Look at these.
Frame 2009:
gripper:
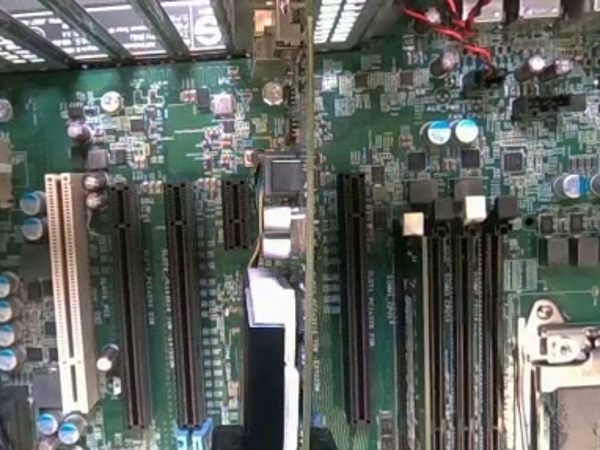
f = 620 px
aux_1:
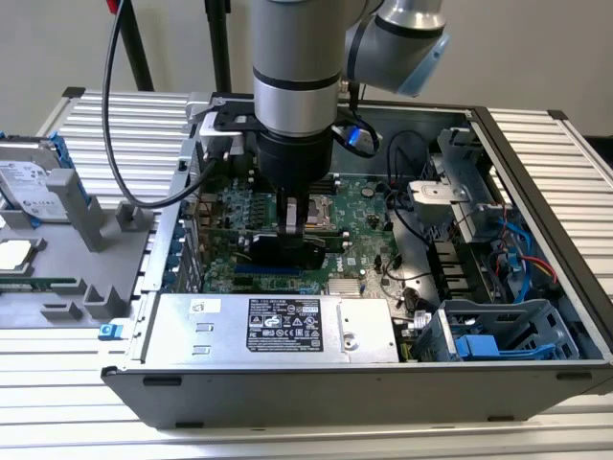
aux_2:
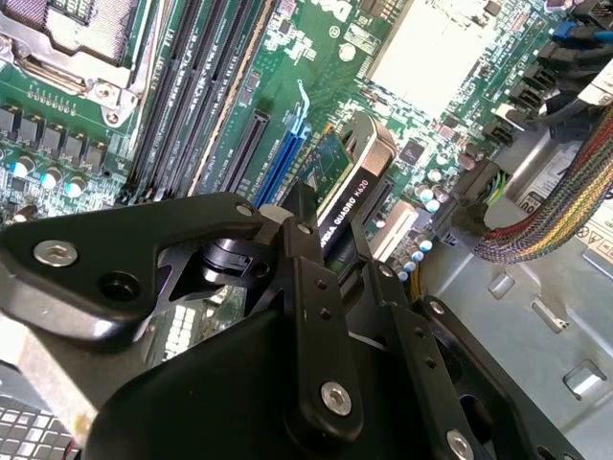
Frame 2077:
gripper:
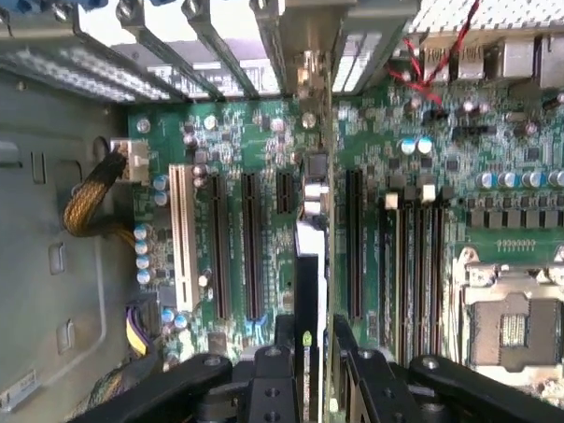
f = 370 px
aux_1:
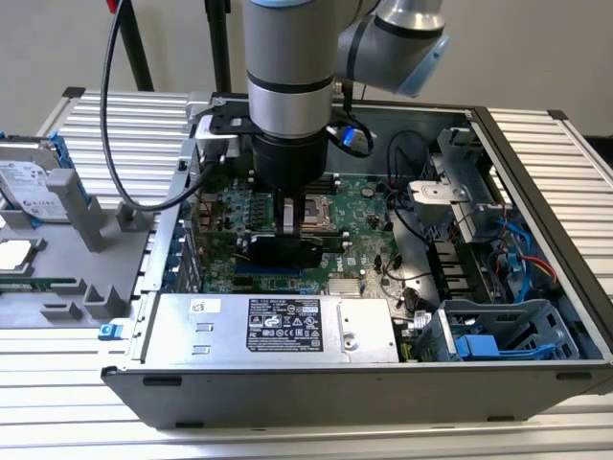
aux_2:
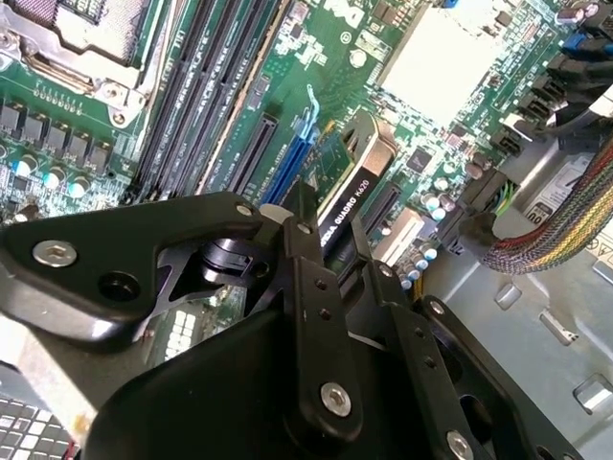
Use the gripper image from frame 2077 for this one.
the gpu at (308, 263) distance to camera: 0.135 metres.
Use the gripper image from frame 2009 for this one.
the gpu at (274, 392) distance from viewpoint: 0.138 metres.
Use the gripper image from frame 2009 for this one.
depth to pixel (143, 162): 0.219 metres.
